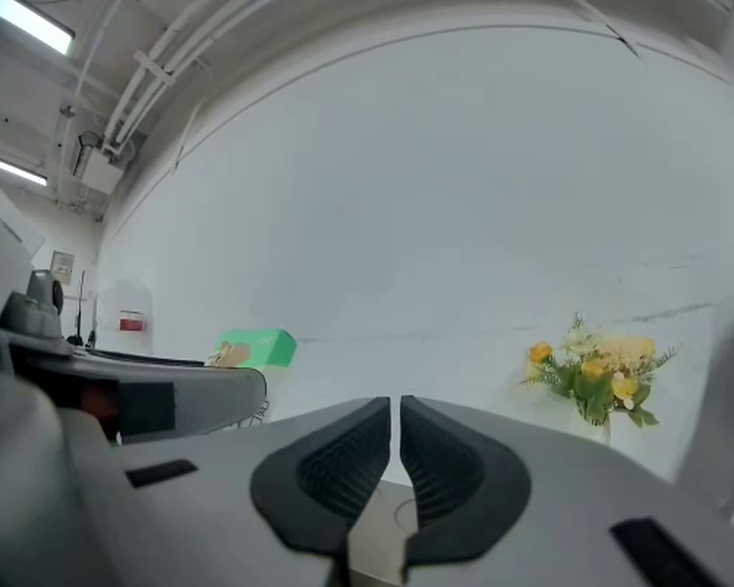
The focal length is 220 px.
- Is the distance from the camera to the box at pixel (257,350) greater than the distance to point (277,259)? Yes or no?
- no
- Depth estimate for point (213,296), please. In centimetres, please. Tell me briefly.
- Along the camera's viewing axis, point (213,296) is 68.2 cm out.
- So how far away from us is point (548,109) in this picture? In centimetres, please. Tell me briefly.
- Along the camera's viewing axis, point (548,109) is 34.4 cm out.
- Measure how far point (495,223) and the box at pixel (257,350) are from each other. In centimetres, please. Tell me briefly.
- The actual distance between point (495,223) and the box at pixel (257,350) is close to 43.5 cm.
- For this photo, is point (495,223) or point (219,283) closer to the camera? Tell me briefly.
- Comparing point (495,223) with point (219,283), the nearer to the camera is point (495,223).
- How far is point (213,296) from point (219,283)? In centimetres, please. Tell me briefly.
- Taking depth into account, point (213,296) and point (219,283) are 5.1 cm apart.
